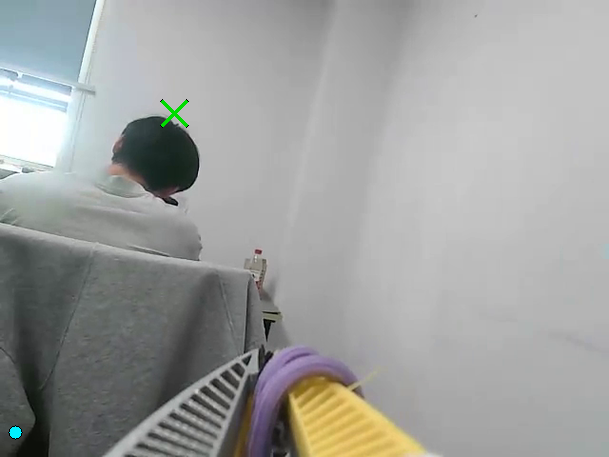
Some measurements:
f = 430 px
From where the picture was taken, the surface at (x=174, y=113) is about 7 ft away.
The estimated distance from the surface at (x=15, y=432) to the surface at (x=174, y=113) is 6 ft.
